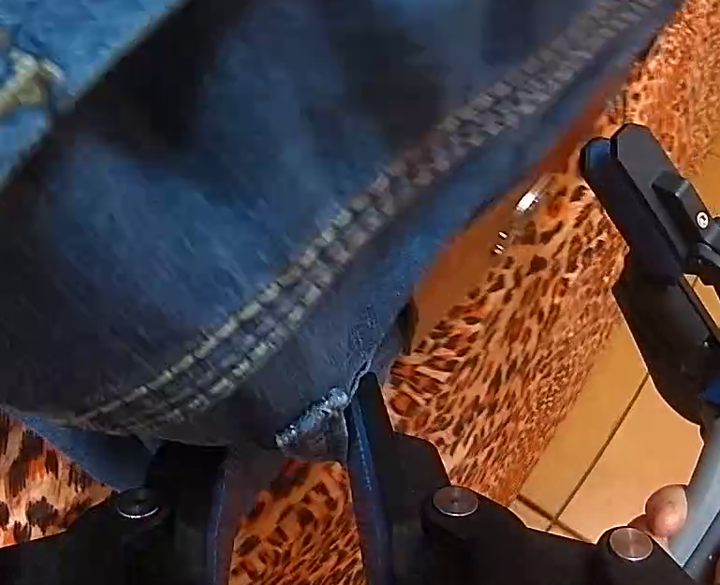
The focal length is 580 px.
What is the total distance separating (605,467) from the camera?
803 millimetres

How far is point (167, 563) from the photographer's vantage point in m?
0.076

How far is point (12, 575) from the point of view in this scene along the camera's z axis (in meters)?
0.066

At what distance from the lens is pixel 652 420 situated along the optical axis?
0.821m

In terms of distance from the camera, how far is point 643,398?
847 mm

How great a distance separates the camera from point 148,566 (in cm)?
7.5

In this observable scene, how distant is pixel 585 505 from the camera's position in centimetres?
77.8

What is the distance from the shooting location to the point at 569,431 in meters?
0.857
